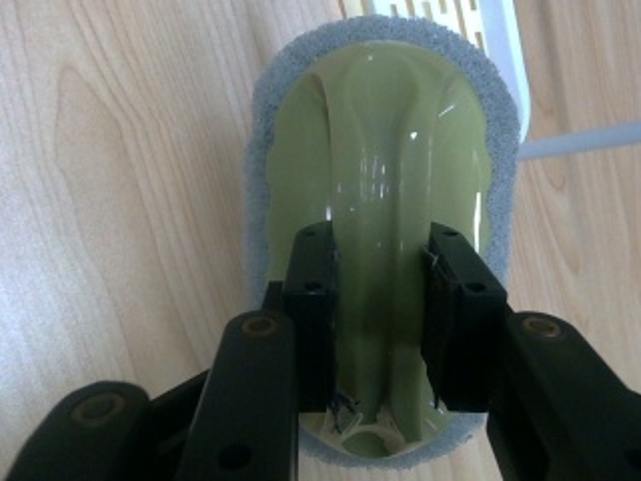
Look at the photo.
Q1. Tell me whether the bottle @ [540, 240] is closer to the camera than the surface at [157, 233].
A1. no bottle visible

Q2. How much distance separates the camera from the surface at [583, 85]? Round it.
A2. about 25cm

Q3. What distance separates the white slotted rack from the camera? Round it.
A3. about 21cm

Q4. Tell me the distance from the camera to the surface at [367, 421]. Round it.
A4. about 9cm

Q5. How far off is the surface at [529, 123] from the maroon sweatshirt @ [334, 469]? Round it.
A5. no maroon sweatshirt in view

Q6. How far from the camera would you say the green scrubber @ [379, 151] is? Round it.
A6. about 9cm

